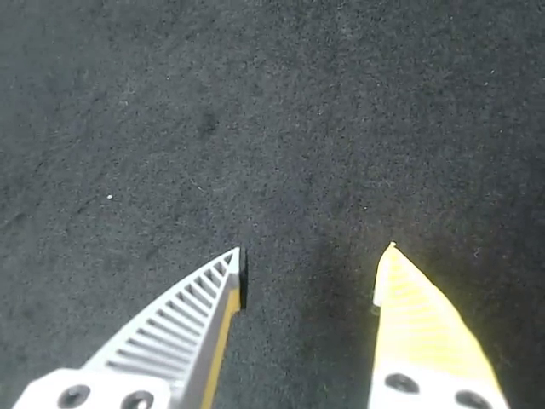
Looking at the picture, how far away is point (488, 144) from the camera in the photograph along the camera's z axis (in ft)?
0.525

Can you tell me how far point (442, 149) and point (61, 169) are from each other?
0.562 ft

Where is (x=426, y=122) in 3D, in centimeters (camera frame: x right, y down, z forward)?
(6.9, -3.3, 16.5)

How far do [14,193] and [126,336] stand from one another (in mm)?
134

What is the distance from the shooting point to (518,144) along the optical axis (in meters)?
0.159

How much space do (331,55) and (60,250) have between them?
15.1cm

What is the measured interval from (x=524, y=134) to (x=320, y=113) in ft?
0.273

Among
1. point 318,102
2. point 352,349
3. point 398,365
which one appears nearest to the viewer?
point 398,365

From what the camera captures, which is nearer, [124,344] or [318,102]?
[124,344]

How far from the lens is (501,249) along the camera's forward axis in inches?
5.91

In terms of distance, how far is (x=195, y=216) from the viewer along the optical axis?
170 millimetres

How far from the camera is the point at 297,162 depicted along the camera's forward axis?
0.169 meters

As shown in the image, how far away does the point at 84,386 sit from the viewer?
0.072 metres

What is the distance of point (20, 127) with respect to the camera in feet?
0.631

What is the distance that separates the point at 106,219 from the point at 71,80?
7.6 centimetres

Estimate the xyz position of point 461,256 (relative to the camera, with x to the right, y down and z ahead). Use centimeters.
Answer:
(7.7, 2.1, 15.1)

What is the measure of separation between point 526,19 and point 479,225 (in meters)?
0.097

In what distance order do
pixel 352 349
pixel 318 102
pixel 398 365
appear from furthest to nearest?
1. pixel 318 102
2. pixel 352 349
3. pixel 398 365

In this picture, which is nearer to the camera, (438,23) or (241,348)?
(241,348)

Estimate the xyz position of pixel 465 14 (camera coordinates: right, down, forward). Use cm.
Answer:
(9.1, -8.4, 17.5)

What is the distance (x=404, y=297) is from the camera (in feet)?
0.337

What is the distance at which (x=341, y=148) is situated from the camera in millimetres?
168
